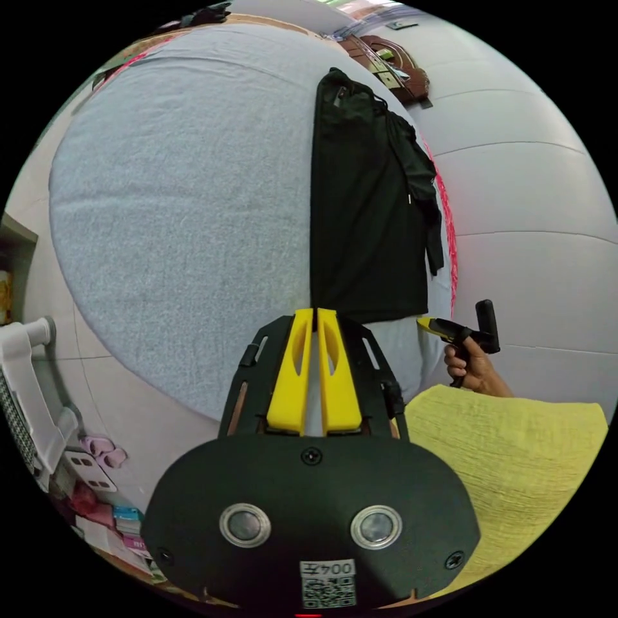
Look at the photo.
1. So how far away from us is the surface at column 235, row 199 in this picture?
About 5.3 inches.
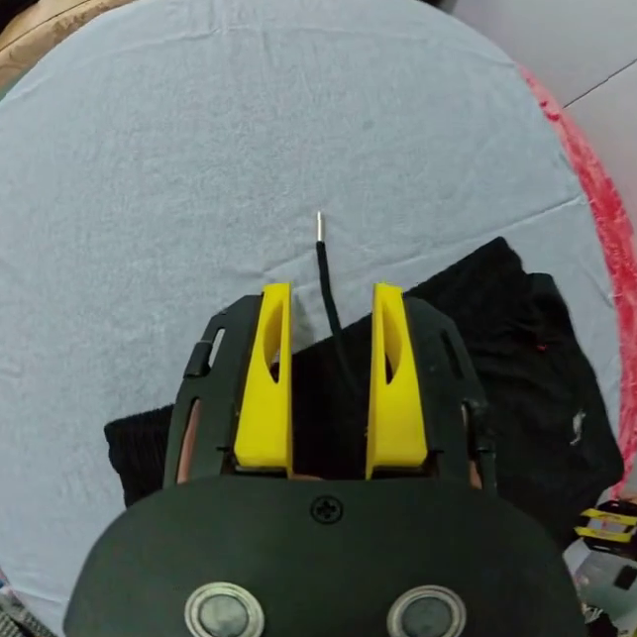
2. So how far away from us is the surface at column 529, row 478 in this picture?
About 8.6 inches.
